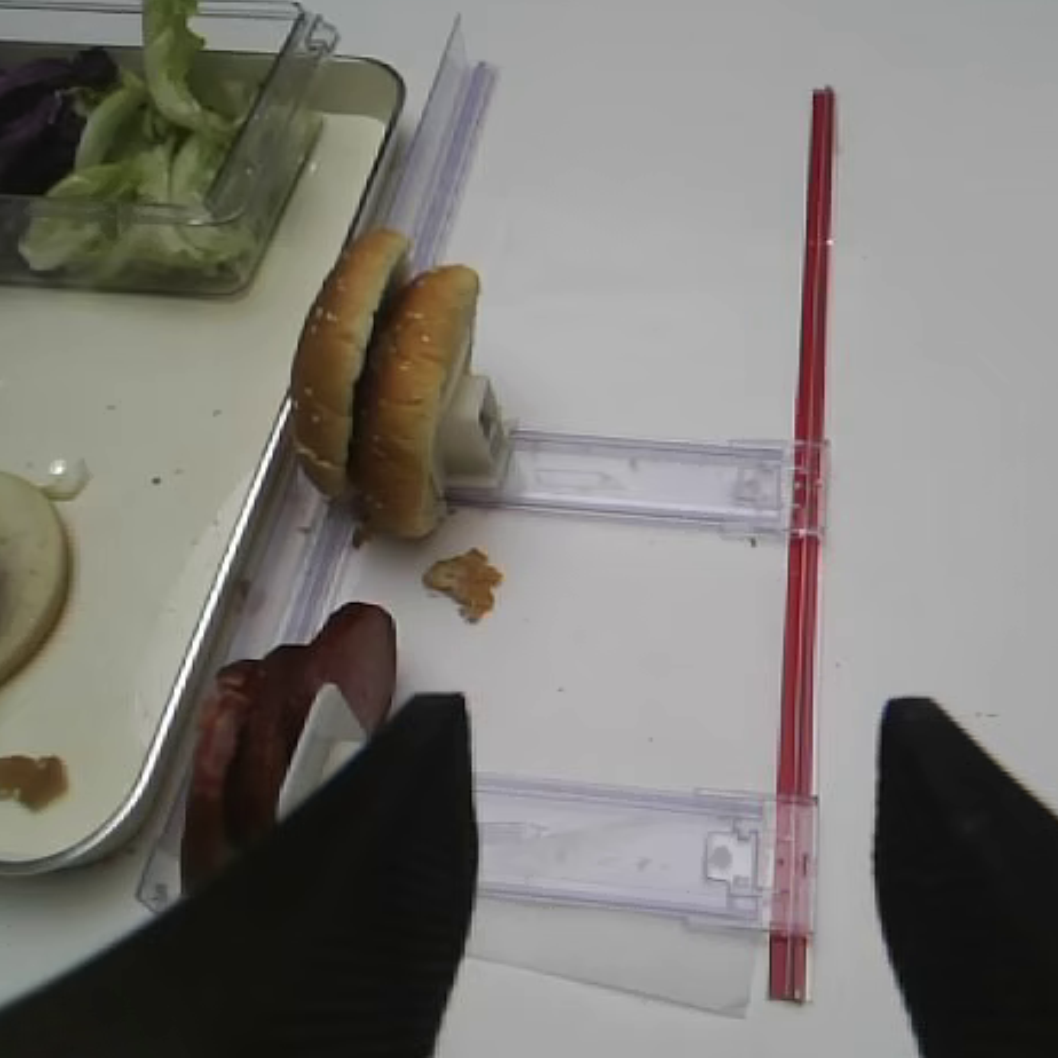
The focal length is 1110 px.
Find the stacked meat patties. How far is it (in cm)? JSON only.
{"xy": [282, 727], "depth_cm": 27.8}
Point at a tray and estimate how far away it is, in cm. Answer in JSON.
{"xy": [168, 417], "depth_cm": 40.7}
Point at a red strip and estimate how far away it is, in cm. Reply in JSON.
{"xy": [809, 532], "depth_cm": 37.5}
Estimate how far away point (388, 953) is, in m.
0.091
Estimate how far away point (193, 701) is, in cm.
33.1
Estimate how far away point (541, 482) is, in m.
0.390
